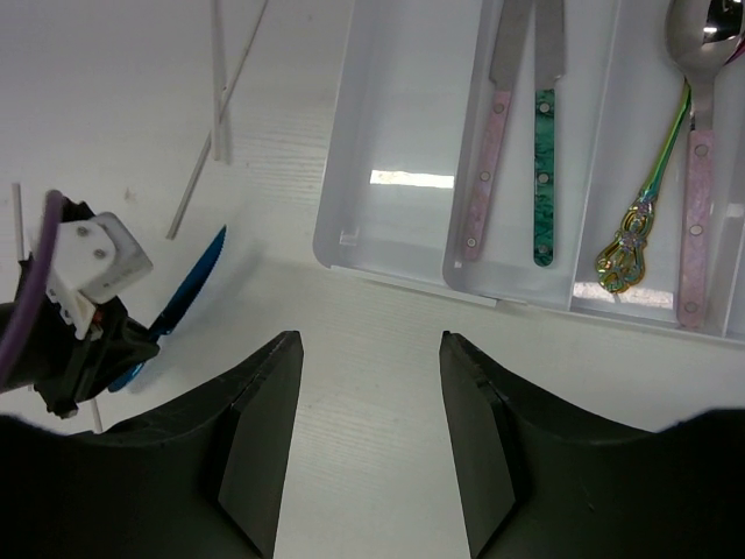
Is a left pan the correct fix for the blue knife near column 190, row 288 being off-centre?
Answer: yes
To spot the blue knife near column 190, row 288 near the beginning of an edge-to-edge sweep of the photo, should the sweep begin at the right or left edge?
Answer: left
